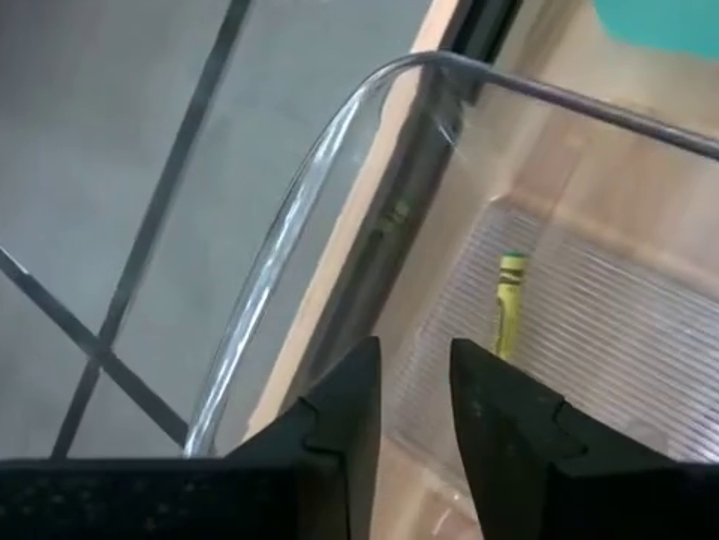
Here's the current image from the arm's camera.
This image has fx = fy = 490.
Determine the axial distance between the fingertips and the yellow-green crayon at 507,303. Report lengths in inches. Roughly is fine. 4 in
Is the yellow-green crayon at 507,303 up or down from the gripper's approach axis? down
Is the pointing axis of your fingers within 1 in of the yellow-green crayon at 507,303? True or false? false
